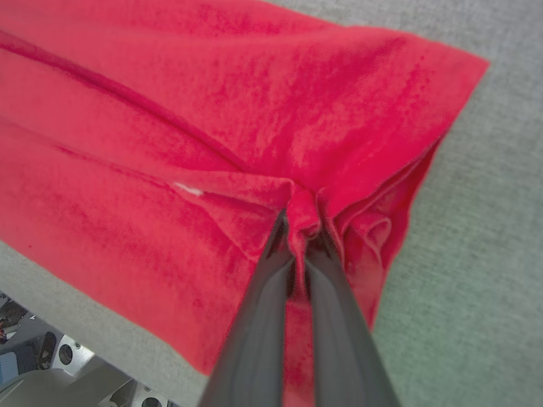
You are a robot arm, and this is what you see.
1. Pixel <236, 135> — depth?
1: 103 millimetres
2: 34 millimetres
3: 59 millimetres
1
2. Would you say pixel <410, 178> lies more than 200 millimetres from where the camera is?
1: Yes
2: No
2
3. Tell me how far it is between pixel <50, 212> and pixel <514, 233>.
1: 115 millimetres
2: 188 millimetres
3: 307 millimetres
2
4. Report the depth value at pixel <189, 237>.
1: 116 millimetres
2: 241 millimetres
1
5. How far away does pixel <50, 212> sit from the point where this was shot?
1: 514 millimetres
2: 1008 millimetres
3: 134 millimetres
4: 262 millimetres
3
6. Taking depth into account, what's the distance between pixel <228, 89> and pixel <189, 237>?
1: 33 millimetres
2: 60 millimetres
2
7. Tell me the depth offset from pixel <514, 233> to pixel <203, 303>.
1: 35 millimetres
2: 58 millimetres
1
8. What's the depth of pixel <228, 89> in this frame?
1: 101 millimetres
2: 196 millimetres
1
